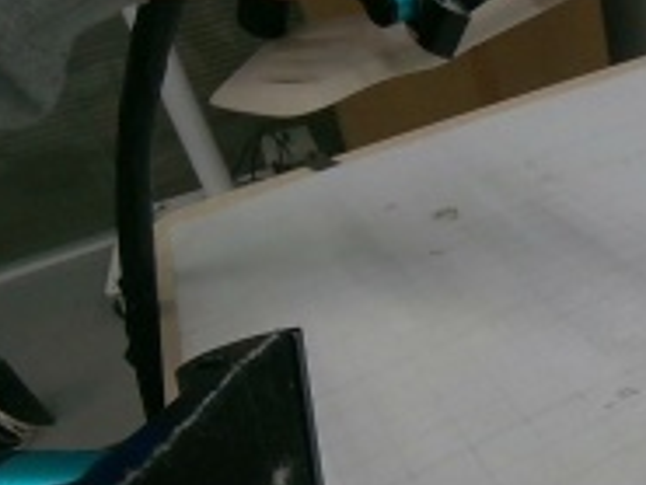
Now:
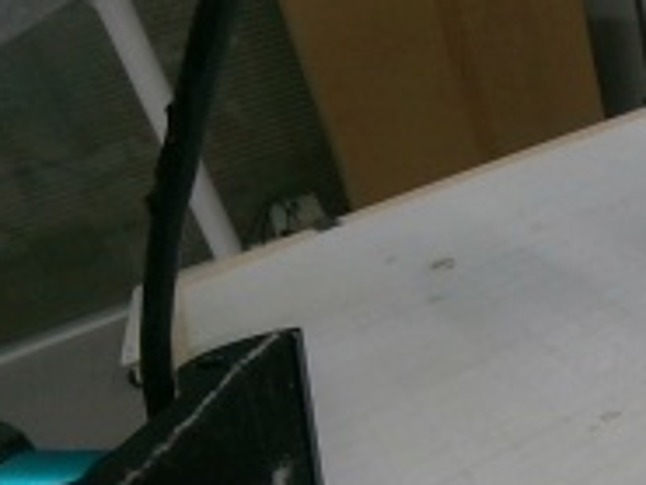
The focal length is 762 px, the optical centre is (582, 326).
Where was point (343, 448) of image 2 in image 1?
[341, 413]
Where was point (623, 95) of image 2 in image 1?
[629, 39]
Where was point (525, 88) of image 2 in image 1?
[528, 25]
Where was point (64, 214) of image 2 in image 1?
[46, 136]
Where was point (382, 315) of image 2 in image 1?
[381, 267]
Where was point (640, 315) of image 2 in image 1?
out of view
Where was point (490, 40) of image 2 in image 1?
out of view
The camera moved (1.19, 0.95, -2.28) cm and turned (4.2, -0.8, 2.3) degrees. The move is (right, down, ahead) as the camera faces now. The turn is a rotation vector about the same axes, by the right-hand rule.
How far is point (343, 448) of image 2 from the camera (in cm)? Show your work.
In image 1: (341, 413)
Lens distortion: small
Corrected for the turn = (341, 413) rotated by (-4.2, 0.8, -2.3) degrees = (355, 479)
Parallax in y = 479 − 448 = 31 px
Pixels from centre = 479 − 326 = 153 px
Depth = (focal length × move down − pixels from centre × move ahead) ÷ parallax = (762 × 0.95 − 153 × (-2.28)) ÷ 31 = (723.9 − (-348.84)) ÷ 31 = 1072.74 ÷ 31 = 34.6 cm
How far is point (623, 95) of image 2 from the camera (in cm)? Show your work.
In image 1: (629, 39)
Lens distortion: small
Corrected for the turn = (629, 39) rotated by (-4.2, 0.8, -2.3) degrees = (628, 99)
Parallax in x = 628 − 623 = 5 px, too small to triangulate
Depth ≈ 235.1 cm
